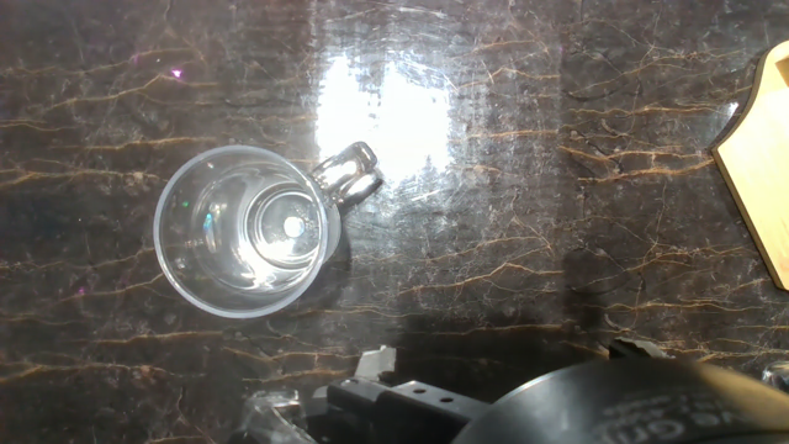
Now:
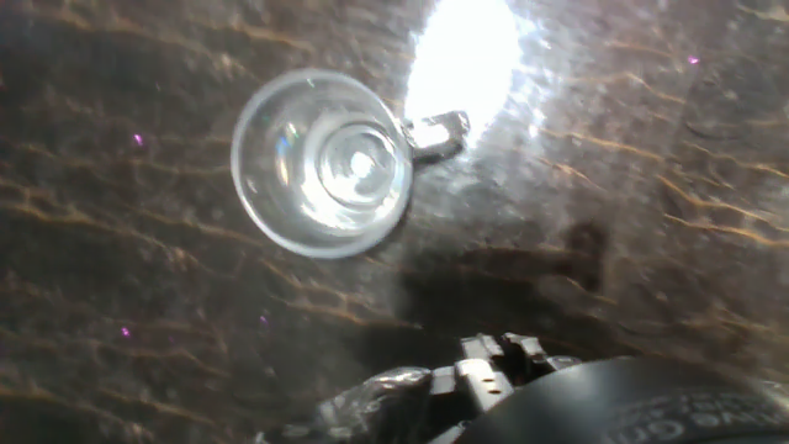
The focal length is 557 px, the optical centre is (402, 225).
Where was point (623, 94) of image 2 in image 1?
[504, 87]
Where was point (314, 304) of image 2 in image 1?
[291, 372]
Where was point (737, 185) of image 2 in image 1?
[632, 131]
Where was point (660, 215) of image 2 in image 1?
[574, 180]
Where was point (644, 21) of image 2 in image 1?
[500, 19]
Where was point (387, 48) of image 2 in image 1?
[283, 116]
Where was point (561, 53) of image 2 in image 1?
[438, 70]
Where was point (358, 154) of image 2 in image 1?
[289, 219]
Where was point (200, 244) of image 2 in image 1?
[162, 353]
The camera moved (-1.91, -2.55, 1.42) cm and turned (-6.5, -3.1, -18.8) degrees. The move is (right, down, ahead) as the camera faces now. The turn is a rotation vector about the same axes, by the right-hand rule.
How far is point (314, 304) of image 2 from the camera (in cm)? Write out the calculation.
Match in image 1: (291, 372)
Lens distortion: small
With the camera's turn undone = (291, 372) rotated by (6.5, 3.1, 18.8) degrees = (293, 269)
Parallax in y = 269 − 304 = -35 px
Pixels from centre = 269 − 225 = 44 px
Depth = (focal length × move down − pixels from centre × move ahead) / parallax = (557 × (-2.55) − 44 × 1.42) / (-35) = (-1420.35 − 62.48) / (-35) = -1482.83 / (-35) = 42.4 cm
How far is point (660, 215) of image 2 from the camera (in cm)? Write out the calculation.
Match in image 1: (574, 180)
Lens distortion: small
With the camera's turn undone = (574, 180) rotated by (6.5, 3.1, 18.8) degrees = (625, 180)
Parallax in x = 625 − 660 = -35 px
Pixels from centre = 625 − 402 = 223 px
Depth = (focal length × move right − pixels from centre × move ahead) / parallax = (557 × (-1.91) − 223 × 1.42) / (-35) = (-1063.87 − 316.66) / (-35) = -1380.53 / (-35) = 39.4 cm
